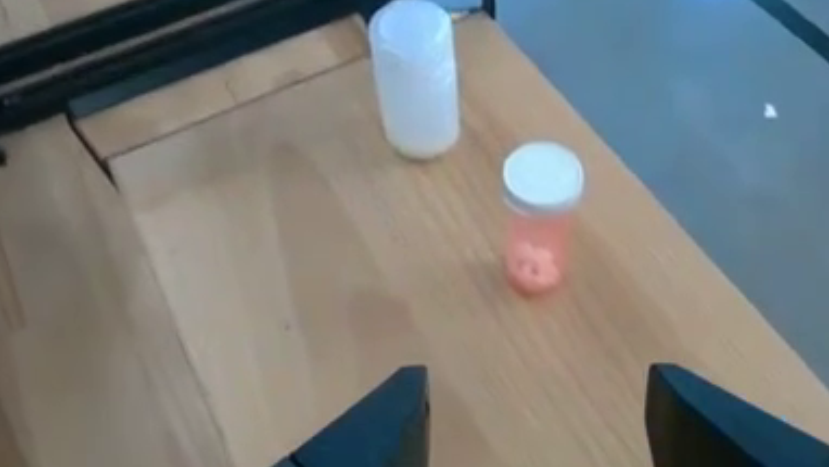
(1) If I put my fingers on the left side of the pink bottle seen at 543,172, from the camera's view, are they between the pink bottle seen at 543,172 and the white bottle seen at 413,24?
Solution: Yes
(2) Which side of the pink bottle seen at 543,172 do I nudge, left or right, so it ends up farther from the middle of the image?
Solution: Left
